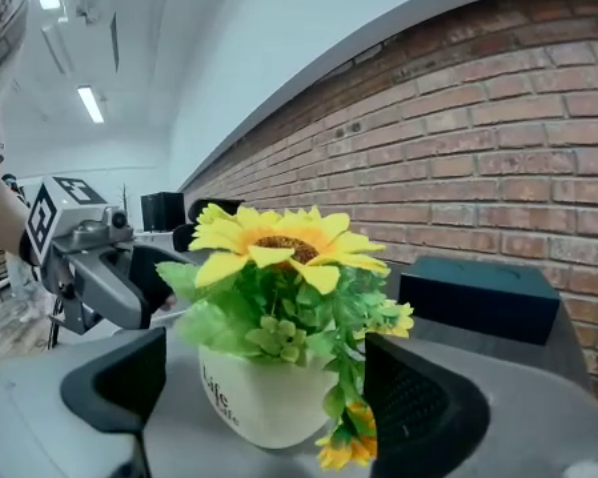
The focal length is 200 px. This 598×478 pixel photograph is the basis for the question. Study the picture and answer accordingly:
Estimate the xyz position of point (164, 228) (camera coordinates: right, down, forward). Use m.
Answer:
(-1.549, -0.128, 2.010)

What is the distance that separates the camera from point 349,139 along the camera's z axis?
26.05 inches

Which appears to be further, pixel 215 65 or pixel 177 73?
pixel 177 73

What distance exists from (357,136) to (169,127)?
4.676 meters

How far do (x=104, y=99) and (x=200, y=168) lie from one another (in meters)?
2.655

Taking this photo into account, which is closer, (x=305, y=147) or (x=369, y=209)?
(x=369, y=209)

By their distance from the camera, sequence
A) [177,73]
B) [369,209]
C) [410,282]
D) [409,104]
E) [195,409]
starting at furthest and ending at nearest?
[177,73]
[369,209]
[409,104]
[410,282]
[195,409]

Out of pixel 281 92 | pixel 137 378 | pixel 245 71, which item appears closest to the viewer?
pixel 137 378

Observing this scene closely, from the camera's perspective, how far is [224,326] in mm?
93

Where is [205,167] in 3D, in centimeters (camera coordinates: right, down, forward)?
(-92.5, -74.1, 183.2)

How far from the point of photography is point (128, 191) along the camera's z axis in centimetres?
334.5

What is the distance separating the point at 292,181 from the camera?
3.047ft

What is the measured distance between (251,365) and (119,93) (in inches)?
164.96

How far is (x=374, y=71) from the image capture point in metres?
0.529

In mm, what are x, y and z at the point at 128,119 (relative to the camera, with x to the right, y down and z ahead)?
(-3337, -2501, 2821)

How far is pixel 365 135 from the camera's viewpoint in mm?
613

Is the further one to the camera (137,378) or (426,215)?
(426,215)

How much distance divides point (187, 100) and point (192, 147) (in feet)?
2.588

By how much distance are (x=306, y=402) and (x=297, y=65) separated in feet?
2.832

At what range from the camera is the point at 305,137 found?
0.817 m

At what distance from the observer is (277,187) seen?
3.345 ft

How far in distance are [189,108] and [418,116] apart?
246.8cm

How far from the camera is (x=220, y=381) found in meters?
0.109
